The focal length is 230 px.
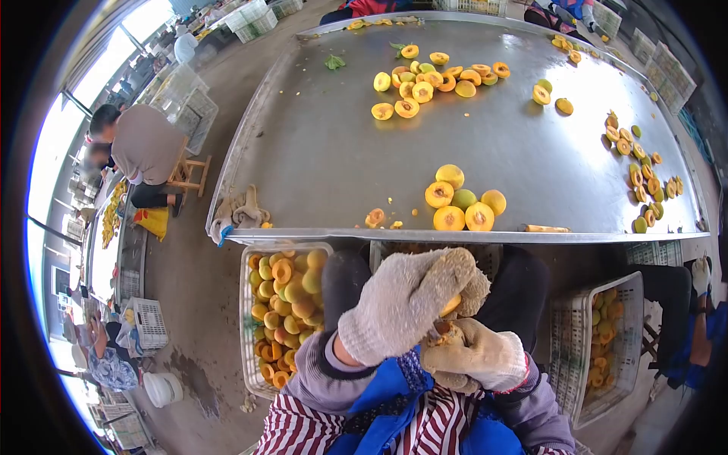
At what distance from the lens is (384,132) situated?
1.949ft

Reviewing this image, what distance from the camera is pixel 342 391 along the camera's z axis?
0.668 feet

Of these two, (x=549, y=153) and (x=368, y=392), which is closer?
(x=368, y=392)

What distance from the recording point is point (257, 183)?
2.043 feet

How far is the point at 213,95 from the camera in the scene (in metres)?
1.635

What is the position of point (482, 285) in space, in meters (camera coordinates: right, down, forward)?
(0.082, 0.046, 0.177)

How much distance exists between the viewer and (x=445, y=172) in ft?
1.622

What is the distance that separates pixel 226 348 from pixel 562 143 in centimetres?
167.3

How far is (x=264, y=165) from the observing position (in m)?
0.637

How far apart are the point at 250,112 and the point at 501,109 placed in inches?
33.76

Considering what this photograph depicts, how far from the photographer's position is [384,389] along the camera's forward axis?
32.6 cm

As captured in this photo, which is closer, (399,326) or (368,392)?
(399,326)

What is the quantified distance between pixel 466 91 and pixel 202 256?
152.3 centimetres

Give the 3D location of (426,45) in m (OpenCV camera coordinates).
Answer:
(0.169, -0.722, 0.688)

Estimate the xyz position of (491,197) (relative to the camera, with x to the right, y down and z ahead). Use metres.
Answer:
(0.235, -0.070, 0.462)

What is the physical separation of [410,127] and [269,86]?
2.168 ft

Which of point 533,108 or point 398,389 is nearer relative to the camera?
point 398,389

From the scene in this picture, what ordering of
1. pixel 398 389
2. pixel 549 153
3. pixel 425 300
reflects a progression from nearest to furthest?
pixel 425 300 < pixel 398 389 < pixel 549 153

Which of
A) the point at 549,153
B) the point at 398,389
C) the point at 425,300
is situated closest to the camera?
the point at 425,300

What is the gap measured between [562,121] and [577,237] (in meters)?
0.400

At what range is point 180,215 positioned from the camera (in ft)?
4.001

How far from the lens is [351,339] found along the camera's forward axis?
175 mm

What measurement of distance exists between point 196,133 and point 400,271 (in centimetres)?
224.1
